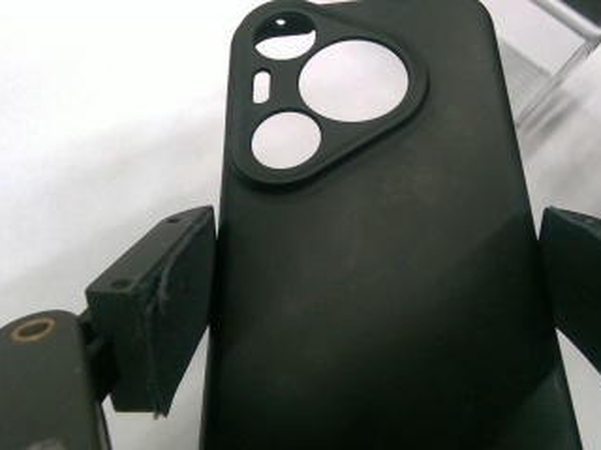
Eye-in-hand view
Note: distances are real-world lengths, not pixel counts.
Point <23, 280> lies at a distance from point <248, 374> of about 0.12 metres.
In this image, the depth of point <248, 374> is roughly 0.08 metres.
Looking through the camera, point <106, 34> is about 0.23 metres away.
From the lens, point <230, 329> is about 0.09 metres away.
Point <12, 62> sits 0.21 metres from the camera.
